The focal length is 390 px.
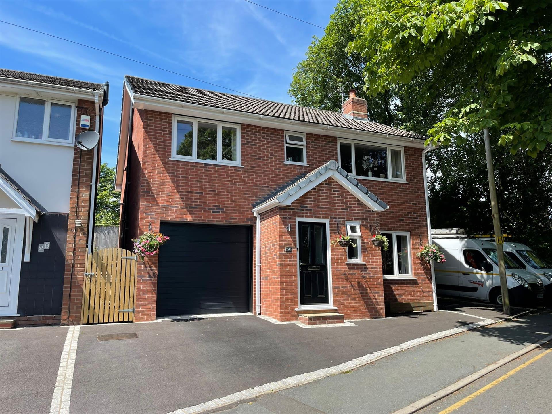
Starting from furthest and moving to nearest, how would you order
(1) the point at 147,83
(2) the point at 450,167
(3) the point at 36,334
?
(2) the point at 450,167 → (1) the point at 147,83 → (3) the point at 36,334

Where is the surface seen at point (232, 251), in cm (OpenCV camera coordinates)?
(-126, 128, 1108)

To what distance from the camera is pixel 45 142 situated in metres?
9.41

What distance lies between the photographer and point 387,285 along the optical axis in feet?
40.4

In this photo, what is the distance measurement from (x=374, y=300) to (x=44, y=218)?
860 centimetres

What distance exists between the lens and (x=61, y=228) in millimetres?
9227

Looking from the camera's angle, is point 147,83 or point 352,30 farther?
point 147,83

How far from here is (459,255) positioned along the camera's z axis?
584 inches

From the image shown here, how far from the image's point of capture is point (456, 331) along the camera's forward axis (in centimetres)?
901

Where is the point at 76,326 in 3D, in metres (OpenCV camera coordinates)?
(-4.48, 2.67, 8.64)

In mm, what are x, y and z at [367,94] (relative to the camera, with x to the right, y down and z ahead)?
(2412, -2972, 10164)

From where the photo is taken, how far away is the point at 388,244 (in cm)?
1267

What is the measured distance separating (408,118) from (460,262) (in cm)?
1042

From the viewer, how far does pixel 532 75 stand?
26.9ft

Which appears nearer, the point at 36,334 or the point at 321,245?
the point at 36,334

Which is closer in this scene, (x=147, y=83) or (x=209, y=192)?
(x=209, y=192)

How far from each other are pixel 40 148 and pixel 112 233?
27.3ft

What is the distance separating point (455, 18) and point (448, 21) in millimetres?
132

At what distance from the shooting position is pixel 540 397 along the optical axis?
491 centimetres

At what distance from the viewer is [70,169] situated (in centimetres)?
955

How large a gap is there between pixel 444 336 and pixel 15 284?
9586 mm

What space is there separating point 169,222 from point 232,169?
2.36 metres

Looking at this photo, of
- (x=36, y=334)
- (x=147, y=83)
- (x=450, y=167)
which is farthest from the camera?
(x=450, y=167)
